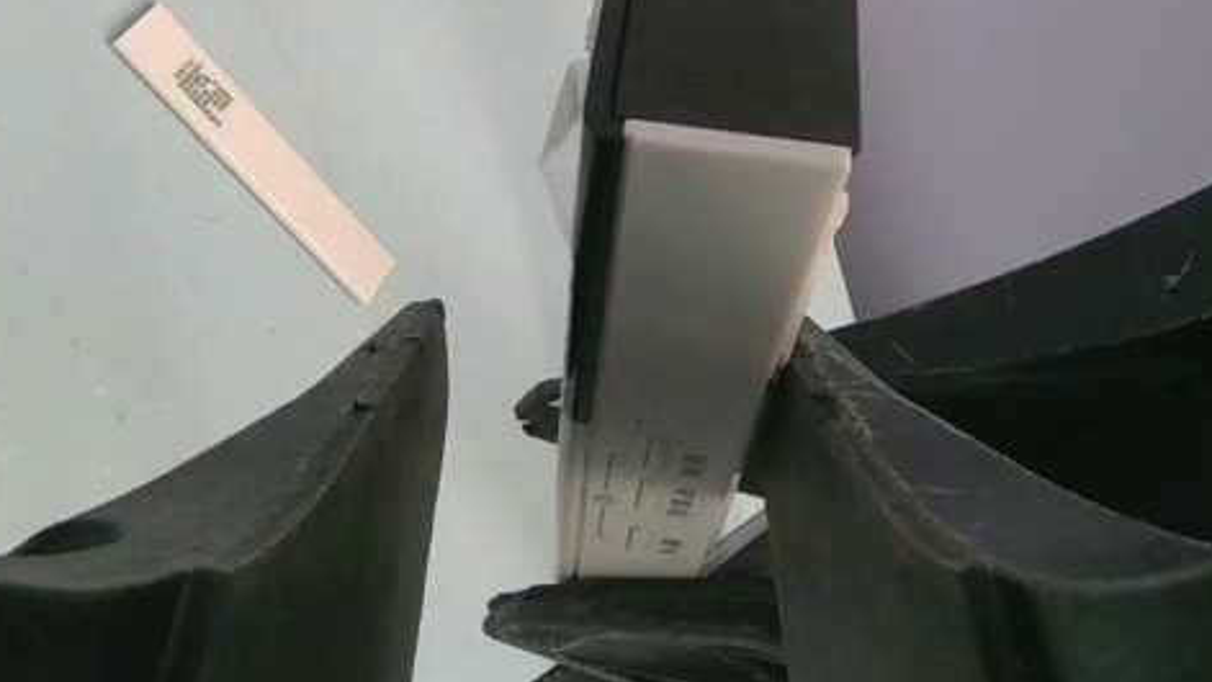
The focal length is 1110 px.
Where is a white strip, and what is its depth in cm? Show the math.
Position in the image: (153, 45)
Endpoints: (136, 24), (380, 286)
Apparent size = sqrt((380 - 136)^2 + (286 - 24)^2) = 358 px
Physical size ≈ 15.0 cm
Depth = focal length * physical size / apparent size = 1110 * 15.0 / 358 = 46.5 cm
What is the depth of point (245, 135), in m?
0.462
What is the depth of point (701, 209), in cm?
9.3
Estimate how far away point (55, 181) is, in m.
0.399
